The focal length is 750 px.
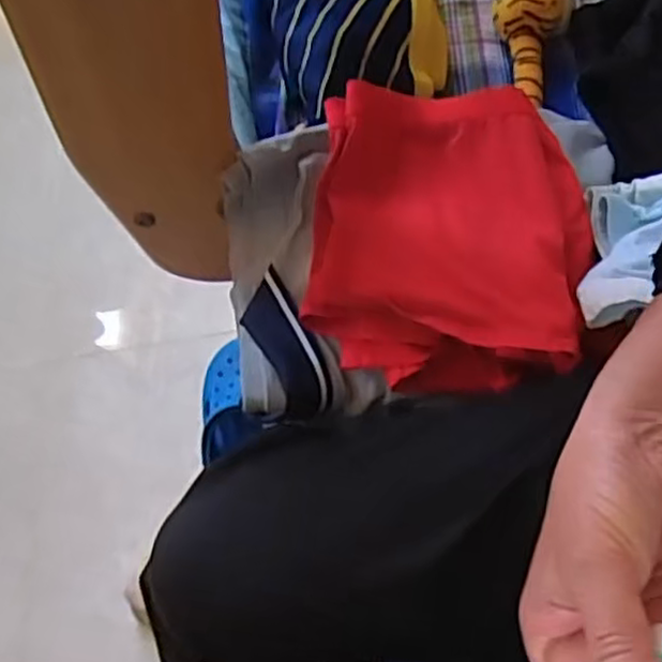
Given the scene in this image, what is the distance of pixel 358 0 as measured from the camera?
1.962ft

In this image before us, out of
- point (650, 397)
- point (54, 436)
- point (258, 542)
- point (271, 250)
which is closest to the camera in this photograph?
point (650, 397)

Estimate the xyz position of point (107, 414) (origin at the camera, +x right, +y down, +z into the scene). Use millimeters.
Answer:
(-269, 102, 1009)

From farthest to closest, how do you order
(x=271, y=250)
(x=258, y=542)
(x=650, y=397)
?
1. (x=271, y=250)
2. (x=258, y=542)
3. (x=650, y=397)

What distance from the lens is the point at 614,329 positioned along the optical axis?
0.462m

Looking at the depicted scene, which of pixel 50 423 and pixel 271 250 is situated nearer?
pixel 271 250

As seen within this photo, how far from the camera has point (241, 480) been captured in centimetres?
44.7

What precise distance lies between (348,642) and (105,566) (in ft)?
1.890

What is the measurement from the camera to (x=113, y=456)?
3.176ft

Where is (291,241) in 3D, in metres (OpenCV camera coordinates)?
(-0.024, -0.066, 0.559)

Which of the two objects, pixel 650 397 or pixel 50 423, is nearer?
pixel 650 397

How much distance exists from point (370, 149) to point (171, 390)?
0.575 meters

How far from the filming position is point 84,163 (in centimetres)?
55.1

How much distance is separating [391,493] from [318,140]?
0.898 feet

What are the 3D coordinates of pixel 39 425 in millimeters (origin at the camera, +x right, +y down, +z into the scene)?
(-351, 116, 1013)

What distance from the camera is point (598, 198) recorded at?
0.502 metres

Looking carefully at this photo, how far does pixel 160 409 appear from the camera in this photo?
99.8 centimetres

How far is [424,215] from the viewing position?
0.511 m

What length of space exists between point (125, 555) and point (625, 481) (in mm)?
775

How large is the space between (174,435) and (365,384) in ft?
1.693

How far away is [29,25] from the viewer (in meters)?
0.447

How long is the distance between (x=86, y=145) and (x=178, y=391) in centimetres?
51.4

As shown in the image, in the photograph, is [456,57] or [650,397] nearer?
[650,397]
